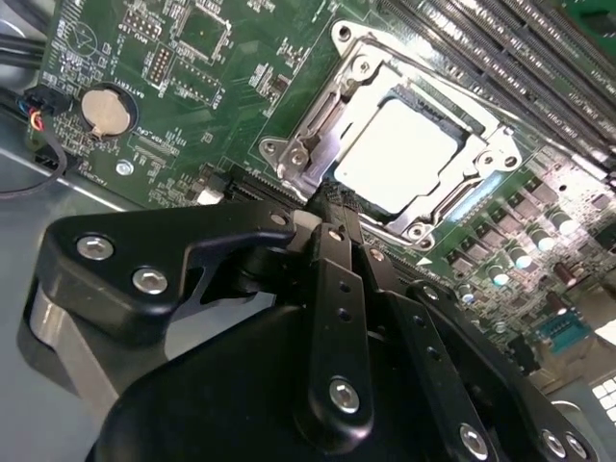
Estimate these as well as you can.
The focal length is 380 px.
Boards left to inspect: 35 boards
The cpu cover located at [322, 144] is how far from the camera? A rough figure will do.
162 mm
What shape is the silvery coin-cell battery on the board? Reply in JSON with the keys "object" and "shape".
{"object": "coin-cell battery", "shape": "round"}
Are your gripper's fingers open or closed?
Closed, or nearly so
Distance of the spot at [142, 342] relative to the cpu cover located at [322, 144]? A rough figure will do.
115 mm
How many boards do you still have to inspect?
I have 35 boards left to inspect.
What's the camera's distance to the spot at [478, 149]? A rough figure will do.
163 mm
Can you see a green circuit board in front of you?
Yes
